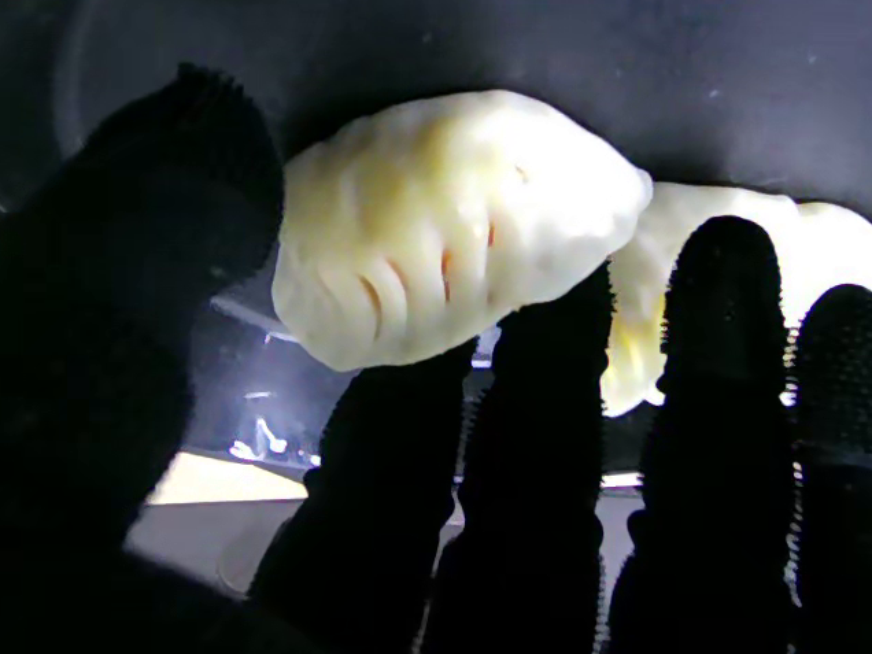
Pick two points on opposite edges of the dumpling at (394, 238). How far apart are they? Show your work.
Real span ≈ 5.9 cm
Edge pixels: (273, 296), (601, 140)
Span in the image = √((601 − 273)² + (296 − 140)²) = 363 px
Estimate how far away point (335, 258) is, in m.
0.114
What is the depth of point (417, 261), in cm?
11.1
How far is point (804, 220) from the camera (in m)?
0.147
